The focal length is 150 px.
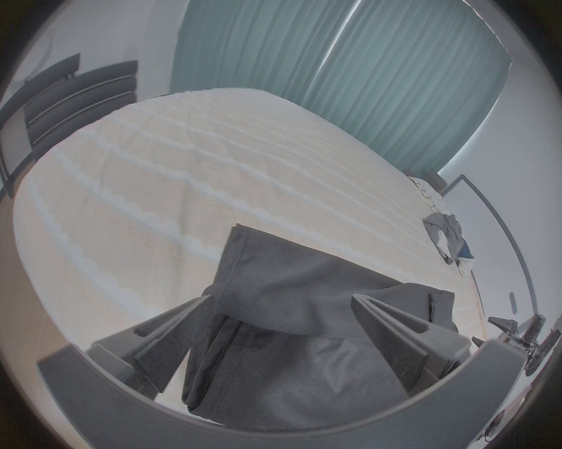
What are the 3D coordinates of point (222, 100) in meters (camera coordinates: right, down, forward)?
(-0.213, -0.459, 0.446)

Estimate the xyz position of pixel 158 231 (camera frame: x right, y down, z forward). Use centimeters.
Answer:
(-12.5, 0.7, 13.1)

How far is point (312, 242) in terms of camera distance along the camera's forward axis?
0.679 ft

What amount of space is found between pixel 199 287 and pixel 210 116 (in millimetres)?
416

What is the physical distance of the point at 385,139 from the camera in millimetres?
1218

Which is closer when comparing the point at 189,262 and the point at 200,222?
the point at 189,262

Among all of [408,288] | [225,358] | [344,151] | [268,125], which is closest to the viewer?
[225,358]

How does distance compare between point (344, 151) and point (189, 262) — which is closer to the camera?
point (189, 262)

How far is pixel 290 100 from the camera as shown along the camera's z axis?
47.55 inches

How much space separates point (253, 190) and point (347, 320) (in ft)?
0.68

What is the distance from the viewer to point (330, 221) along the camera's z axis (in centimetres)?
25.0

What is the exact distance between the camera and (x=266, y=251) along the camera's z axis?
0.538 feet

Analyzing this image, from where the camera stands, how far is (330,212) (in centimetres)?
26.4

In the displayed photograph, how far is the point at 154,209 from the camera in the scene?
0.461 feet

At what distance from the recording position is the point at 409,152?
47.75 inches

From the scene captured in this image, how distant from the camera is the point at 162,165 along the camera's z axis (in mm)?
181

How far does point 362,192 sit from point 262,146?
0.29 m

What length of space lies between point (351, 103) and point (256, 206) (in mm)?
1565

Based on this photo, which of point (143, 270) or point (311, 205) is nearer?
point (143, 270)

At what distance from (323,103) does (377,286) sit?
1.58 meters

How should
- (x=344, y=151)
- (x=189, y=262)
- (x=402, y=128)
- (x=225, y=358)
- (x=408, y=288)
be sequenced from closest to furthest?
(x=225, y=358), (x=189, y=262), (x=408, y=288), (x=344, y=151), (x=402, y=128)

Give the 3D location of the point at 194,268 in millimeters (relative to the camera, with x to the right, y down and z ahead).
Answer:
(-80, 41, 129)

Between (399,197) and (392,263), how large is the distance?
470 millimetres
